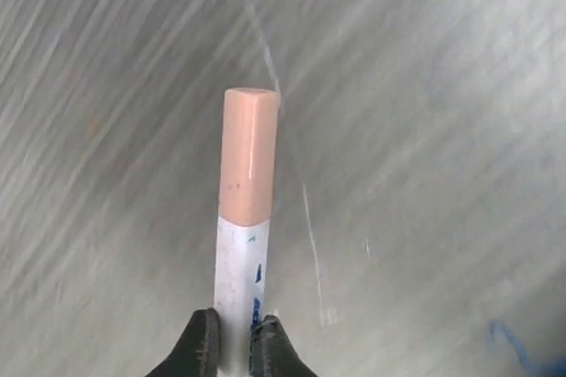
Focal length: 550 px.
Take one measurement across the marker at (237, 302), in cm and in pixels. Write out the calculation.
Physical size: about 1.2 cm
Endpoints: (214, 301), (263, 304)
Apparent size = sqrt((263 - 214)^2 + (304 - 301)^2) = 49 px
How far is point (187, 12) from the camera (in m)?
0.14
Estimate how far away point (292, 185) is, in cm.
15.9
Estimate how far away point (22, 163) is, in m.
0.17
